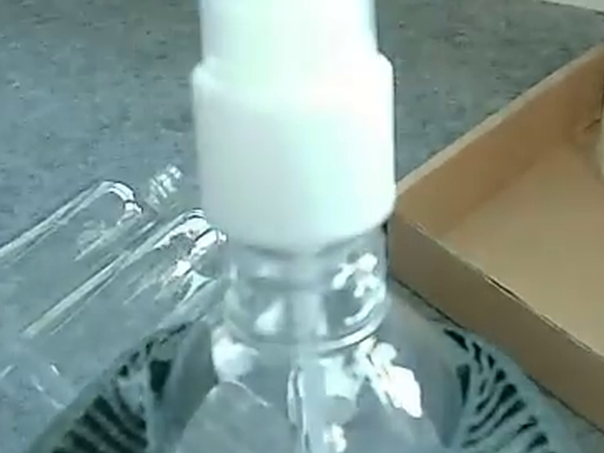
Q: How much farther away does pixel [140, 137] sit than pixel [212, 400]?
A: about 0.293 m
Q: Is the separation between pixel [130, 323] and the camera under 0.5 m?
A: yes
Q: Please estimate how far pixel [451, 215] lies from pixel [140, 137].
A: about 0.174 m
